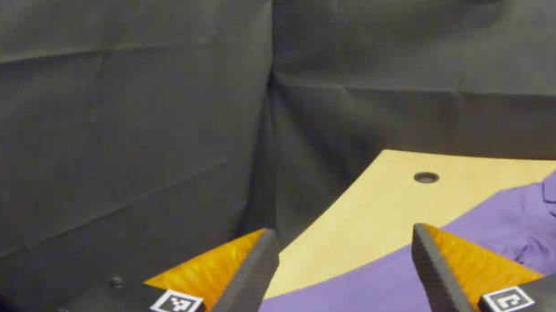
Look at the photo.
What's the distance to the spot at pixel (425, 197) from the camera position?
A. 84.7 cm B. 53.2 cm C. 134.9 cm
B. 53.2 cm

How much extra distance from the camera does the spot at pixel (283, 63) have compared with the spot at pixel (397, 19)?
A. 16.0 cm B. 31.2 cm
B. 31.2 cm

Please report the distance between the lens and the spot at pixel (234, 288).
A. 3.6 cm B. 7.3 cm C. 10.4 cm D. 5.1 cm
C. 10.4 cm

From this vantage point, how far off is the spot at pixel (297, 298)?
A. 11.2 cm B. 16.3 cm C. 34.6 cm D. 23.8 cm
C. 34.6 cm

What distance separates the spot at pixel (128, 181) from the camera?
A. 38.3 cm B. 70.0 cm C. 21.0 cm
B. 70.0 cm

